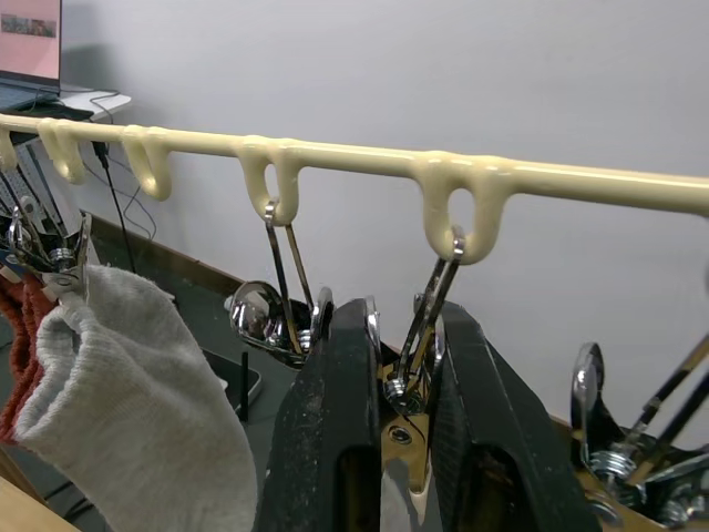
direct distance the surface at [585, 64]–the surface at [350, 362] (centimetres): 73.1
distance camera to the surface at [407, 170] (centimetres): 7.8
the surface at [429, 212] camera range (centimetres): 7.9
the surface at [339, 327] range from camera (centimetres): 7.8
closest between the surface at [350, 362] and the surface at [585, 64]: surface at [350, 362]
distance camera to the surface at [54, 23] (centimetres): 95.9
